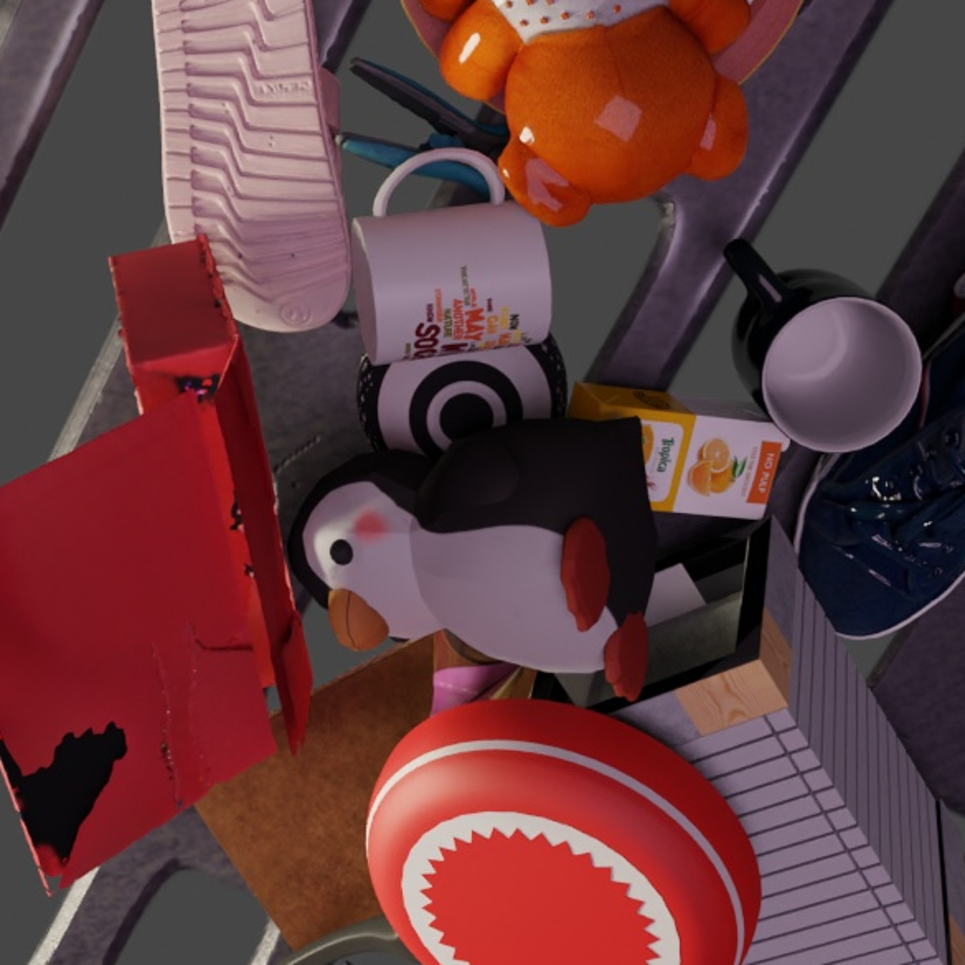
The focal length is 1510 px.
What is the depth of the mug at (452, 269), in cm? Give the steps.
Edges: (450, 147), (450, 354)
True span ≈ 10.6 cm
Span in the image = 354 - 147 = 207 px
Distance from the camera = focal length · true span / span in the image = 1510 · 10.6 / 207 = 77.3 cm
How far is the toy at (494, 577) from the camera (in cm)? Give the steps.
Edges: (287, 553), (656, 553)
True span ≈ 19.0 cm
Span in the image = 656 - 287 = 369 px
Distance from the camera = focal length · true span / span in the image = 1510 · 19.0 / 369 = 77.8 cm
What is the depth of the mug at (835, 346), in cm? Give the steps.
Edges: (725, 245), (887, 436)
True span ≈ 13.6 cm
Span in the image = √((887 - 725)² + (436 - 245)²) = 250 px
Distance from the camera = focal length · true span / span in the image = 1510 · 13.6 / 250 = 82.1 cm
